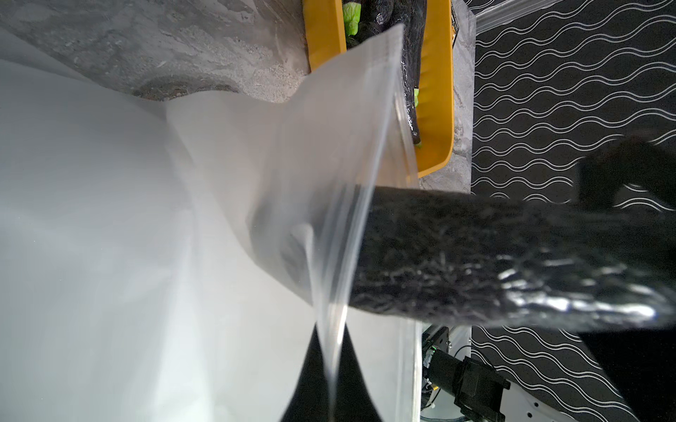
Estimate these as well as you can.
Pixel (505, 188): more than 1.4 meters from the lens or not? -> No
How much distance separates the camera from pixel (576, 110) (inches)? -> Around 21.2 inches
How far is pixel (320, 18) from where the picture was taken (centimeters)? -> Around 23.1 centimeters
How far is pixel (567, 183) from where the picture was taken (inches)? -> Around 21.8 inches
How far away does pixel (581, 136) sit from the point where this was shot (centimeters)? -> Around 53.5 centimeters
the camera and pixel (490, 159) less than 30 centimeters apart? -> No
